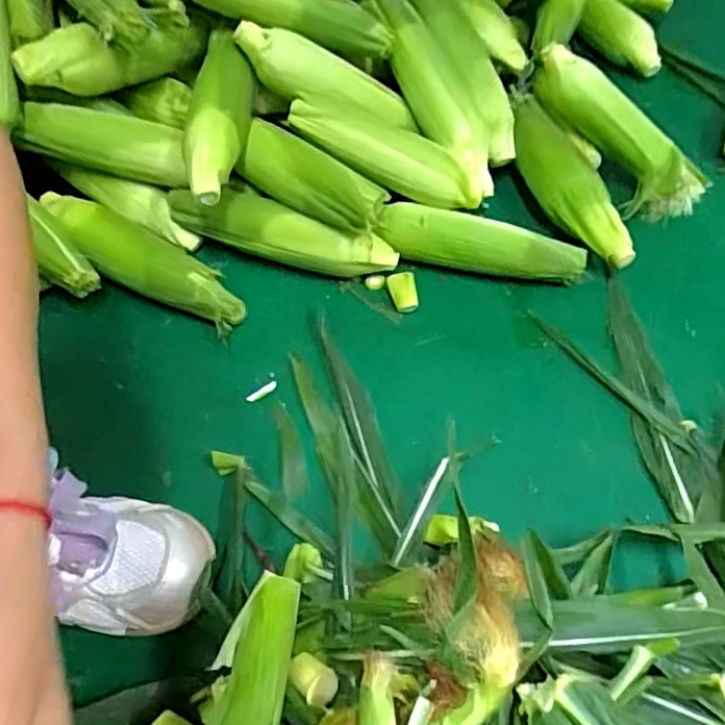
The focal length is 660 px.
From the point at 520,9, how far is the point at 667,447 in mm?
536

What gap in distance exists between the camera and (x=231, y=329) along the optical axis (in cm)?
61.9

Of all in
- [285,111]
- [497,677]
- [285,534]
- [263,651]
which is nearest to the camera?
[497,677]

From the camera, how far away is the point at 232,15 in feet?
2.009

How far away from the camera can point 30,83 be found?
597mm

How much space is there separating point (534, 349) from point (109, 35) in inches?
18.56

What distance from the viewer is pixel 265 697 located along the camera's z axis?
375 mm

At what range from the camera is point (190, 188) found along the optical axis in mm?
627

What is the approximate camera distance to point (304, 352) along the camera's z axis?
23.97 inches

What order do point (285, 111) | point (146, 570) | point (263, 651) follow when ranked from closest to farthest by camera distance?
point (263, 651) → point (146, 570) → point (285, 111)

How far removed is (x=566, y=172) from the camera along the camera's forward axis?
0.660 metres

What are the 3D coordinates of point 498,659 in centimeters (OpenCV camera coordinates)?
(7.2, 15.7, 34.7)

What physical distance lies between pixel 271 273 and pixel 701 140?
1.944 feet

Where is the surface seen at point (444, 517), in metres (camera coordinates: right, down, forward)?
(0.063, 0.119, 0.508)

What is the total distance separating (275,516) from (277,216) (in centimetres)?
27.6

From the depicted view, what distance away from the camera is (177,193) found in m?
0.634

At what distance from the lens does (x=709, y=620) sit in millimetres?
367

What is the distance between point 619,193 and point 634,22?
26.9 cm

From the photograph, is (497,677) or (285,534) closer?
(497,677)

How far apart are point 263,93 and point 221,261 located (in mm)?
171

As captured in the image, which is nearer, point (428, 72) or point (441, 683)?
point (441, 683)

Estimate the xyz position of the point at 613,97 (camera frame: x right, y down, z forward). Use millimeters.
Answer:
(253, -267, 664)
